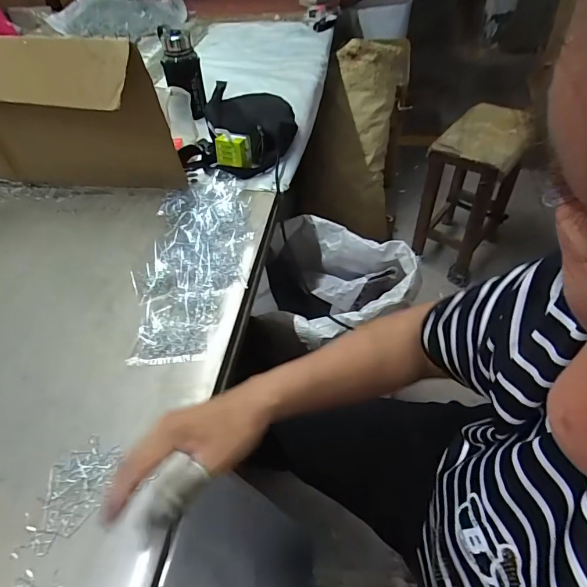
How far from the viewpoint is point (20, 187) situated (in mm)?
770

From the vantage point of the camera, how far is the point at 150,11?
61.15 inches

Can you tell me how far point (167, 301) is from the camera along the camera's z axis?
532 mm

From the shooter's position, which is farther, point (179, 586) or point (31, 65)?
point (31, 65)

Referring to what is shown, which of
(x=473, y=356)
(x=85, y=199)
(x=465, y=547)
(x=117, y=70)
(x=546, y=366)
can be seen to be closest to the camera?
(x=546, y=366)

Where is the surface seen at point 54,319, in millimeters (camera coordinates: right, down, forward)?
(-325, 35, 530)

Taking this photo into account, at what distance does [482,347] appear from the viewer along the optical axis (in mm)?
325

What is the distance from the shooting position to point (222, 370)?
0.480 meters

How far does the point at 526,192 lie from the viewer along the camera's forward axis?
170.8 cm

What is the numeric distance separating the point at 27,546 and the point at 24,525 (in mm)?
20

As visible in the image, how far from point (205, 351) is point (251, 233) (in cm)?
22.1

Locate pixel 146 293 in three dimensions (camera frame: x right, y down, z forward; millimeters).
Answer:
(-206, 0, 549)

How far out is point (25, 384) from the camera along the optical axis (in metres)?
0.465

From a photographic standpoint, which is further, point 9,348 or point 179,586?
point 9,348

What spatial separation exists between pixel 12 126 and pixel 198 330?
56.6 centimetres

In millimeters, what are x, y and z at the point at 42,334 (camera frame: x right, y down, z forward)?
(-331, 53, 513)

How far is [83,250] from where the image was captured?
0.602 meters

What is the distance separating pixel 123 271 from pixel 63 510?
0.311 meters

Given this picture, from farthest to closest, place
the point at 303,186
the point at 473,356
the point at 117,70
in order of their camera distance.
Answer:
the point at 303,186, the point at 117,70, the point at 473,356

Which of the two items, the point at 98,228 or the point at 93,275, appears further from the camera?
the point at 98,228

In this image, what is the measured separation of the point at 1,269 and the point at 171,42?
1.946ft

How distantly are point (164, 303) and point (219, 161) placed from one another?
326 mm

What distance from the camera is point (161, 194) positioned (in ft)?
2.371
